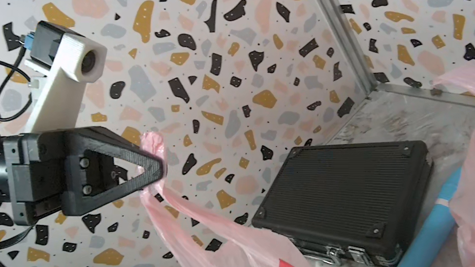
The width across the black case works out to 29.5 centimeters.
Seen from the camera, the black case lies at a depth of 57.8 centimeters.
